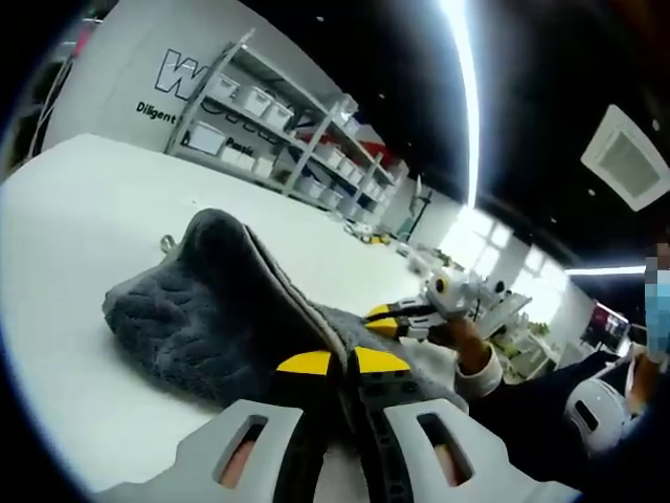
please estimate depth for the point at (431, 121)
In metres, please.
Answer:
Maybe 3.039 m.
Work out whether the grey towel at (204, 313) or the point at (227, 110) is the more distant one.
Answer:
The point at (227, 110) lies farther out.
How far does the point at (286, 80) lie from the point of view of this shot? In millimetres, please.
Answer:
Somewhere near 1864 mm.
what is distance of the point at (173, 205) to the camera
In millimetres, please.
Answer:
337 mm.
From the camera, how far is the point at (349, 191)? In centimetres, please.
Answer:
Maybe 446.7 cm.
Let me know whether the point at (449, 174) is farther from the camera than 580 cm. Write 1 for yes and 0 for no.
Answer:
0
